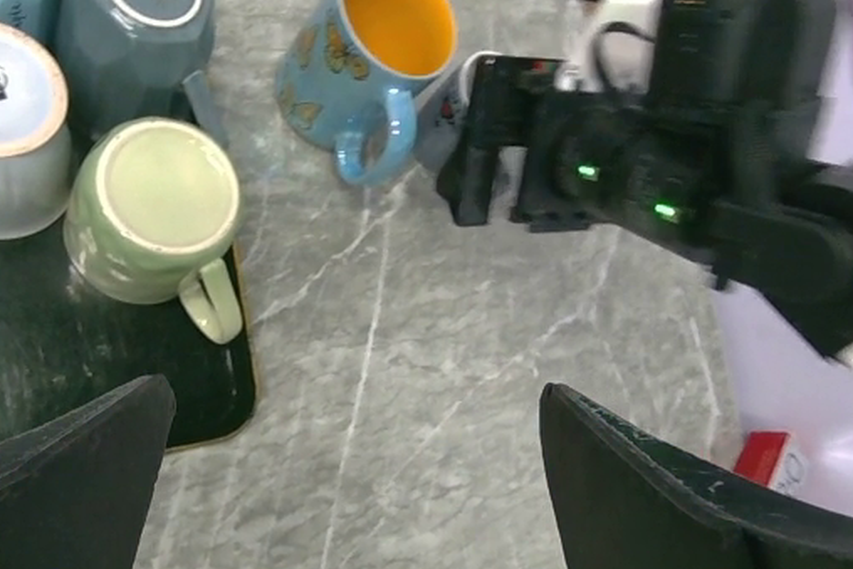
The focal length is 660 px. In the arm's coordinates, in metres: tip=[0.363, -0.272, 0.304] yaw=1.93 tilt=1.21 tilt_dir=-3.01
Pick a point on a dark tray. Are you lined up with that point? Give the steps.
Dark tray: pixel (9, 344)
Spot straight below the gripper: (125, 453)
Gap right in the image ≈ -0.070 m
Gap up in the image ≈ 0.056 m
Image right, in the arm's axes = (cos(yaw), sin(yaw)) = (cos(1.93), sin(1.93)) = (-0.352, 0.936)
Image up, in the arm's axes = (-sin(yaw), cos(yaw)) = (-0.936, -0.352)
Move = gap right × image right + gap up × image up = -0.070 × (-0.352, 0.936) + 0.056 × (-0.936, -0.352) = (-0.028, -0.085) m
Target = tip + move = (0.363, -0.272) + (-0.028, -0.085) = (0.335, -0.357) m
Length of the move = √((-0.028)² + (-0.085)²) = 0.089 m
Lined up (within 0.02 m)? 0.089 ≥ 0.02, so no
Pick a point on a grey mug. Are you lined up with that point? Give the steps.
Grey mug: pixel (133, 42)
Spot straight below the gripper: (125, 453)
Gap right in the image ≈ -0.038 m
Gap up in the image ≈ 0.191 m
Image right, in the arm's axes = (cos(yaw), sin(yaw)) = (cos(1.93), sin(1.93)) = (-0.352, 0.936)
Image up, in the arm's axes = (-sin(yaw), cos(yaw)) = (-0.936, -0.352)
Move = gap right × image right + gap up × image up = -0.038 × (-0.352, 0.936) + 0.191 × (-0.936, -0.352) = (-0.165, -0.103) m
Target = tip + move = (0.363, -0.272) + (-0.165, -0.103) = (0.198, -0.375) m
Length of the move = √((-0.165)² + (-0.103)²) = 0.195 m
Lined up (within 0.02 m)? 0.195 ≥ 0.02, so no
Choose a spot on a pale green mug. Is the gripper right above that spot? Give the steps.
Pale green mug: pixel (151, 220)
Spot straight below the gripper: (125, 453)
Gap right in the image ≈ -0.016 m (measured parallel to the ground, though from here the point appears right of the landing spot)
Gap up in the image ≈ 0.109 m
Image right, in the arm's axes = (cos(yaw), sin(yaw)) = (cos(1.93), sin(1.93)) = (-0.352, 0.936)
Image up, in the arm's axes = (-sin(yaw), cos(yaw)) = (-0.936, -0.352)
Move = gap right × image right + gap up × image up = -0.016 × (-0.352, 0.936) + 0.109 × (-0.936, -0.352) = (-0.096, -0.053) m
Target = tip + move = (0.363, -0.272) + (-0.096, -0.053) = (0.267, -0.325) m
Length of the move = √((-0.096)² + (-0.053)²) = 0.110 m
Lined up (within 0.02 m)? 0.110 ≥ 0.02, so no
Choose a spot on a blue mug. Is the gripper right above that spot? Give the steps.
Blue mug: pixel (387, 39)
Spot straight below the gripper: (125, 453)
Gap right in the image ≈ 0.124 m
Gap up in the image ≈ 0.278 m
Image right, in the arm's axes = (cos(yaw), sin(yaw)) = (cos(1.93), sin(1.93)) = (-0.352, 0.936)
Image up, in the arm's axes = (-sin(yaw), cos(yaw)) = (-0.936, -0.352)
Move = gap right × image right + gap up × image up = 0.124 × (-0.352, 0.936) + 0.278 × (-0.936, -0.352) = (-0.304, 0.018) m
Target = tip + move = (0.363, -0.272) + (-0.304, 0.018) = (0.059, -0.254) m
Length of the move = √((-0.304)² + 0.018²) = 0.305 m
Lined up (within 0.02 m)? 0.305 ≥ 0.02, so no
